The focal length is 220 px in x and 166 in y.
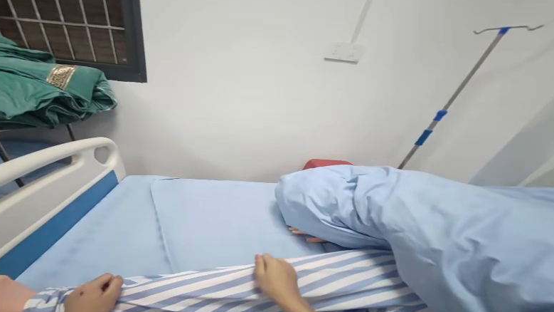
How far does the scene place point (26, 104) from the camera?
2.102 ft

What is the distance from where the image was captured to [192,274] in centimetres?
37.1

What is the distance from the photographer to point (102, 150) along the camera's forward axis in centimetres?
85.2

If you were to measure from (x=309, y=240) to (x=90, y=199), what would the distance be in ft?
2.43

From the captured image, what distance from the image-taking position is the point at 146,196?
2.323ft

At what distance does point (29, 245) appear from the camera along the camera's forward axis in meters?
0.36

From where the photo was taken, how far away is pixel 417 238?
40.5 centimetres

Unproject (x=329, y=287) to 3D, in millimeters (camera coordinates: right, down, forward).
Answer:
(103, 341, 417)

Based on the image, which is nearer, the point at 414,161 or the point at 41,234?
the point at 41,234

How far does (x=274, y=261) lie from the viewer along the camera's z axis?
0.39 meters

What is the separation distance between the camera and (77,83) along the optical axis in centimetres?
83.1

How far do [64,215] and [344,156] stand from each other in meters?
1.41

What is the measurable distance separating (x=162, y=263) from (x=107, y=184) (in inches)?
19.34

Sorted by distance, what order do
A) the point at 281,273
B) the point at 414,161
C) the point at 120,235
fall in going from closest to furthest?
the point at 281,273
the point at 120,235
the point at 414,161

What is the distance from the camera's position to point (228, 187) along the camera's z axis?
89.5 cm

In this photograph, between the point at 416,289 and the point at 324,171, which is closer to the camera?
the point at 416,289

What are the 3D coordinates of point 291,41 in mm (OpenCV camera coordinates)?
(49, -710, 1232)

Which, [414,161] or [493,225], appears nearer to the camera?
[493,225]

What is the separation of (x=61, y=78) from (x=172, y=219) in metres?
0.84

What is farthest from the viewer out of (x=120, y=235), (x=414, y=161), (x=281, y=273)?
(x=414, y=161)

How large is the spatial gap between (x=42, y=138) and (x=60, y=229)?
119.5cm

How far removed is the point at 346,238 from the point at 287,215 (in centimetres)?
18.9

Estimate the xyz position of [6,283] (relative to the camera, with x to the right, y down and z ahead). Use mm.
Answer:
(-428, 265, 233)
